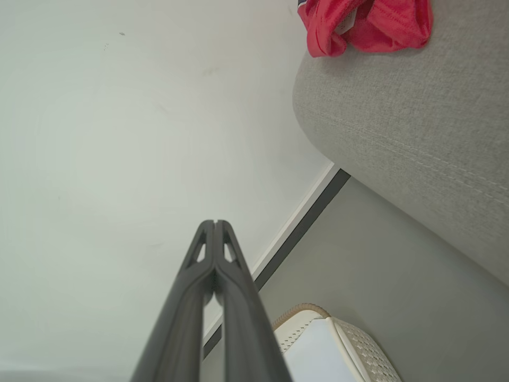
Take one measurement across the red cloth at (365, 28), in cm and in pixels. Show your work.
Physical span: about 10.9 cm
Endpoints: (306, 28), (431, 28)
Span in pixels = 431 - 306 = 125 px
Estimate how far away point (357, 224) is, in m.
0.599
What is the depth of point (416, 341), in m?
0.415
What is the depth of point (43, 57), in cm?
44.3
